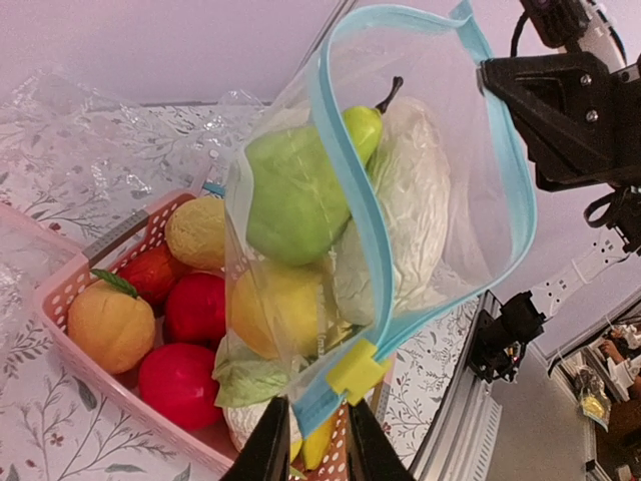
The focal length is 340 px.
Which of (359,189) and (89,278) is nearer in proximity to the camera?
(359,189)

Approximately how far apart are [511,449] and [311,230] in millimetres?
575

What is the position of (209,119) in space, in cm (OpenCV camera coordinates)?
(-21.5, -23.2, 63.4)

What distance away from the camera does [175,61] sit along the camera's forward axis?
55.7cm

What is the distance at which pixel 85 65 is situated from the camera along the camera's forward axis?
41.4 cm

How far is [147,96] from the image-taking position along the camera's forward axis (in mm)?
569

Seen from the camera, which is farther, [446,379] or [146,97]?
[146,97]

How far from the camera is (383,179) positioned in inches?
5.79

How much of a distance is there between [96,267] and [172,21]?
466 millimetres

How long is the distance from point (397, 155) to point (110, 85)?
0.568 meters

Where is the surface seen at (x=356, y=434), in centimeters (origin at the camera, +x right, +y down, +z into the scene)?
(0.9, 4.8, 7.3)

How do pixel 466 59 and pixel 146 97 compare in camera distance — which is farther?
pixel 146 97

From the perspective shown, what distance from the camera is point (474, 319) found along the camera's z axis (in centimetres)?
66.0

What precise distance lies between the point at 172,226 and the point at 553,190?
0.309 metres

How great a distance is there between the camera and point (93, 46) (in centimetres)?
40.1

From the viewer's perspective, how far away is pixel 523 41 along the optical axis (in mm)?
567

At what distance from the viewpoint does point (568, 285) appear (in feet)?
1.506

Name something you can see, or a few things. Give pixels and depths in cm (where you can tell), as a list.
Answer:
- yellow slider (356, 369): 8.9 cm
- zipper (351, 200)
